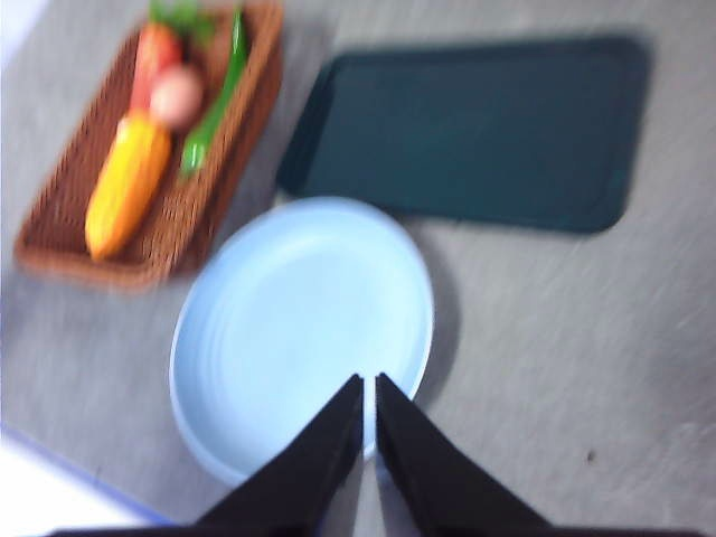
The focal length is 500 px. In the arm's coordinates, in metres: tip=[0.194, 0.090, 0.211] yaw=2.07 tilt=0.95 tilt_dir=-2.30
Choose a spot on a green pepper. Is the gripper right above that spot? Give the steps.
Green pepper: pixel (199, 139)
Spot straight below the gripper: (516, 476)
Error right in the image ≈ -0.216 m
Error up in the image ≈ 0.269 m
Image right, in the arm's axes = (cos(yaw), sin(yaw)) = (cos(2.07), sin(2.07)) = (-0.479, 0.878)
Image up, in the arm's axes = (-sin(yaw), cos(yaw)) = (-0.878, -0.479)
Move = error right · image right + error up · image up = -0.216 · (-0.479, 0.878) + 0.269 · (-0.878, -0.479) = (-0.133, -0.318) m
Target = tip + move = (0.194, 0.090) + (-0.133, -0.318) = (0.061, -0.228) m
Distance to move = √((-0.133)² + (-0.318)²) = 0.345 m
Lined up (within 0.02 m)? 0.345 ≥ 0.02, so no
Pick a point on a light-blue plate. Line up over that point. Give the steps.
Light-blue plate: pixel (314, 297)
Spot straight below the gripper: (516, 476)
Error right in the image ≈ -0.127 m
Error up in the image ≈ 0.127 m
Image right, in the arm's axes = (cos(yaw), sin(yaw)) = (cos(2.07), sin(2.07)) = (-0.479, 0.878)
Image up, in the arm's axes = (-sin(yaw), cos(yaw)) = (-0.878, -0.479)
Move = error right · image right + error up · image up = -0.127 · (-0.479, 0.878) + 0.127 · (-0.878, -0.479) = (-0.051, -0.172) m
Target = tip + move = (0.194, 0.090) + (-0.051, -0.172) = (0.143, -0.082) m
Distance to move = √((-0.051)² + (-0.172)²) = 0.179 m
Lined up to begin with (within 0.02 m)? 0.179 ≥ 0.02, so no
